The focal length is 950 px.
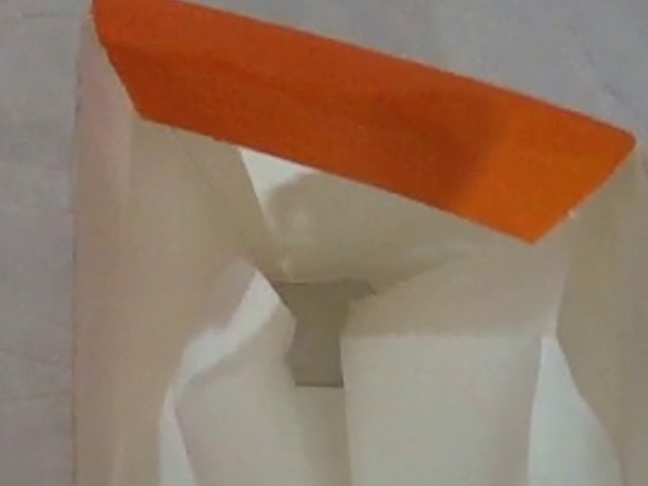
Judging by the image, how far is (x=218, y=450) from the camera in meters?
0.20

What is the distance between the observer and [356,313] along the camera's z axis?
0.702ft

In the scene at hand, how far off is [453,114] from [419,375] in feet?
0.43

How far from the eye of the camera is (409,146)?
0.09 metres

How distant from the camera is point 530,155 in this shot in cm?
8.8

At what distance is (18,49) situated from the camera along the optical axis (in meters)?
0.22

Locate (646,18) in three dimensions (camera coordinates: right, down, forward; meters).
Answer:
(0.076, -0.053, 0.239)

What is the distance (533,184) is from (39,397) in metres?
0.14

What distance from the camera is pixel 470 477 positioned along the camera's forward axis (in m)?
0.21

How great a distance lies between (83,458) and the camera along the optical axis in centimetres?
20.2

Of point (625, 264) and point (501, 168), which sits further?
point (625, 264)

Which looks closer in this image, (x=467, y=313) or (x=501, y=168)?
(x=501, y=168)

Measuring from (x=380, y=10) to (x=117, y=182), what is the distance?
0.246 ft

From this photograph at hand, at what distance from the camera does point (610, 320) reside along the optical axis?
221mm

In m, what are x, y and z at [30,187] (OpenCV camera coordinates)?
(-0.068, -0.013, 0.215)

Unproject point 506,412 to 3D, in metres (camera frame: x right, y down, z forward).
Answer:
(0.040, 0.038, 0.214)

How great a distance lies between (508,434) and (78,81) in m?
0.13

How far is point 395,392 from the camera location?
212 mm

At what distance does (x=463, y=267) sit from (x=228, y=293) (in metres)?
0.05

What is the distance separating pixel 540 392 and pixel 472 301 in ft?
0.08
